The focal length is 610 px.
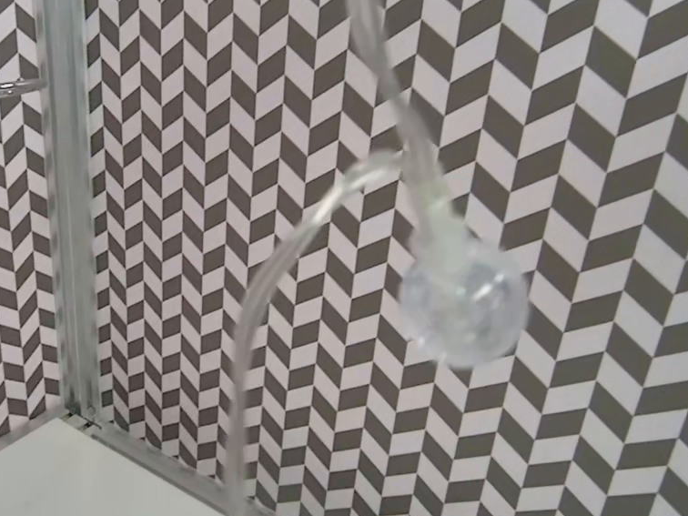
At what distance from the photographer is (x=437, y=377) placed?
1.573ft

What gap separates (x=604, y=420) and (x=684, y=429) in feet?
0.131

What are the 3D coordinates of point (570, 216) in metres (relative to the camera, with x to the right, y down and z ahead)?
(0.128, -0.024, 0.418)

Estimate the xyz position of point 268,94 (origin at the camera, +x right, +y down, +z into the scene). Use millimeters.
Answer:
(-61, -118, 474)

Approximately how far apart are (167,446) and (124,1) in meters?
0.415

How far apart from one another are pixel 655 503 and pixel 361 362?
196mm

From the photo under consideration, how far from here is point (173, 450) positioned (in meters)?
0.618

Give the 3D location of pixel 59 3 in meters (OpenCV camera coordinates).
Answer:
(-0.254, -0.216, 0.507)

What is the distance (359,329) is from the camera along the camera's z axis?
494 millimetres

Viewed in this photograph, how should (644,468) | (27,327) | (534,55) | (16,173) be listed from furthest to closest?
(27,327)
(16,173)
(644,468)
(534,55)

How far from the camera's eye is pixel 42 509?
469 millimetres

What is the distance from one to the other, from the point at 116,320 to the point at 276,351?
0.191m

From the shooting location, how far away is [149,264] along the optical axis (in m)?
0.565

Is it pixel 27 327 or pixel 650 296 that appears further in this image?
pixel 27 327

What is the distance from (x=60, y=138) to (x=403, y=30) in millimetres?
326

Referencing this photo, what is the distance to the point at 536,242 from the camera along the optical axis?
1.409 feet

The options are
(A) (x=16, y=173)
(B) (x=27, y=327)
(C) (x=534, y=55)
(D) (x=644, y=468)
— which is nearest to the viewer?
(C) (x=534, y=55)

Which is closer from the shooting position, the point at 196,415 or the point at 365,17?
the point at 365,17

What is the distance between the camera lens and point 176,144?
518mm

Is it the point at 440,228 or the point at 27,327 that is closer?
the point at 440,228

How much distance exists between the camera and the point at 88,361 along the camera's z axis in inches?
24.44

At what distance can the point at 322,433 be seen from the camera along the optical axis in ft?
1.745

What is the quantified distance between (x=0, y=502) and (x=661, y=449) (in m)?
0.483
